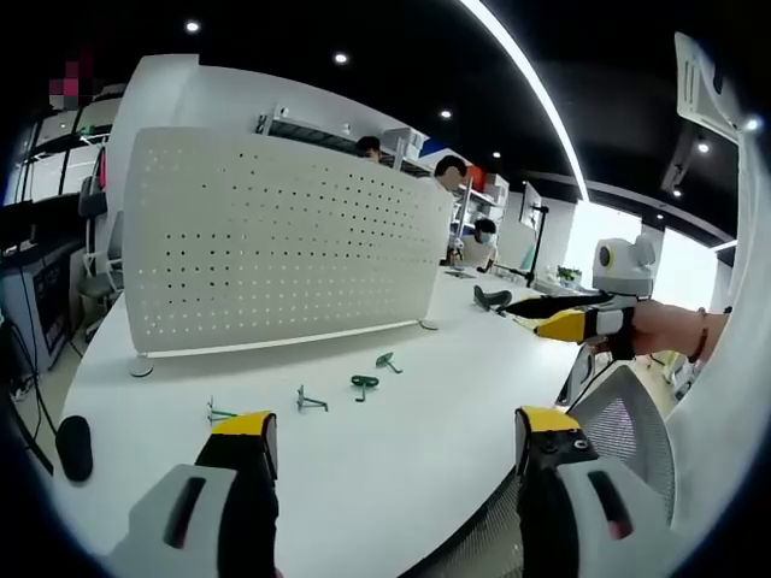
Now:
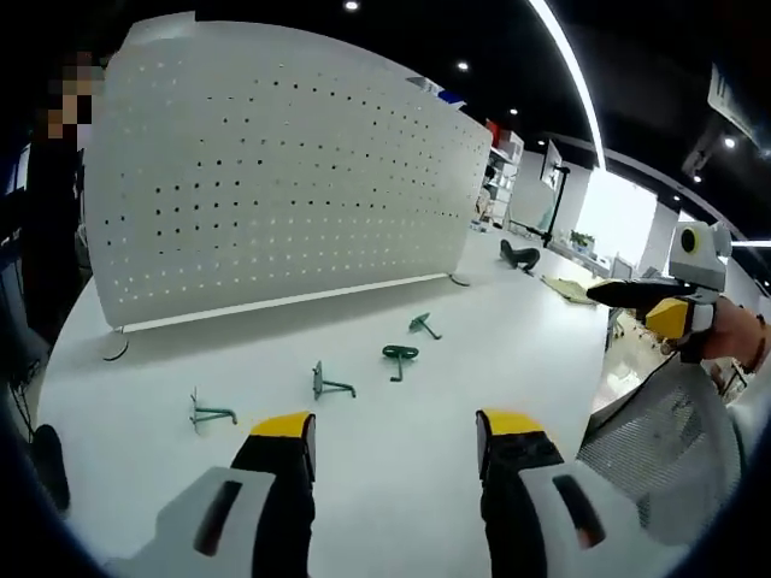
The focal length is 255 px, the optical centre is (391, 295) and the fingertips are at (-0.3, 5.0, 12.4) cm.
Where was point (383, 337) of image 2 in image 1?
[353, 371]
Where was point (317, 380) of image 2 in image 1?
[300, 398]
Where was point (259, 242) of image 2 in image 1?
[255, 297]
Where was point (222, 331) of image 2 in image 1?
[225, 363]
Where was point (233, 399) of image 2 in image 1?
[238, 407]
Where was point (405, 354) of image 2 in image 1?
[368, 383]
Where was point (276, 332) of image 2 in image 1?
[268, 366]
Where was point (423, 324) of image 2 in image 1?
[387, 361]
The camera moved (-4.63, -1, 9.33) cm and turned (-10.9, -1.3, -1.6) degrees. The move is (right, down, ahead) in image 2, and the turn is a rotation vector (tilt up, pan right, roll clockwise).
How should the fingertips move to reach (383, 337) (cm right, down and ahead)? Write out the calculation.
In image 1: (353, 371)
Lens distortion: too large to triangulate
Estimated depth ≈ 34.7 cm
Right of the camera = (x − centre x) × depth / focal length = (383 − 391) × 34.7 / 255 = -1.1 cm
Down from the camera = (y − centre y) × depth / focal length = (337 − 295) × 34.7 / 255 = 5.7 cm
Offset = (right, down, depth) − fingertips = (-1.1, 5.7, 34.7) − (-0.3, 5.0, 12.4) = (-0.8, 0.7, 22.3) cm
Between the fingers? no
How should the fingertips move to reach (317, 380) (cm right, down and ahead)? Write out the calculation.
In image 1: (300, 398)
Lens distortion: too large to triangulate
Estimated depth ≈ 23.7 cm
Right of the camera ≈ -7.4 cm
Down from the camera ≈ 8.5 cm
Offset = (right, down, depth) − fingertips = (-7.4, 8.5, 23.7) − (-0.3, 5.0, 12.4) = (-7.1, 3.5, 11.3) cm
Between the fingers? no
